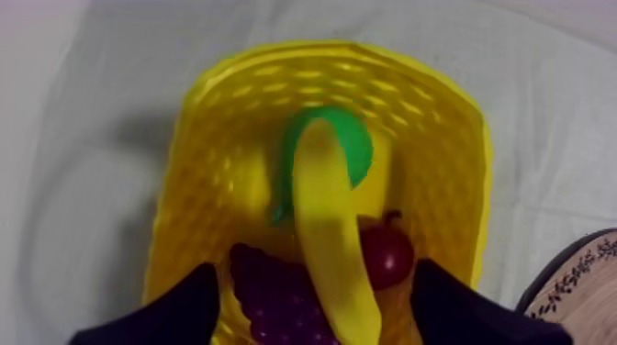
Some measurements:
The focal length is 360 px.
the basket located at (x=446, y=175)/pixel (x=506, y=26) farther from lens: pixel (x=506, y=26)
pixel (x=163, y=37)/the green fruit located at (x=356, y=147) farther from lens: pixel (x=163, y=37)
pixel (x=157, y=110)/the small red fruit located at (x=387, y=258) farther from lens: pixel (x=157, y=110)
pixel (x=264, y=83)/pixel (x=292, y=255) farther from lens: pixel (x=292, y=255)
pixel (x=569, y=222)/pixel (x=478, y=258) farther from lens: pixel (x=569, y=222)
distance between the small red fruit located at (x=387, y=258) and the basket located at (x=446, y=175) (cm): 7
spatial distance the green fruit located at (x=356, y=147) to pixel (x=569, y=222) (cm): 25
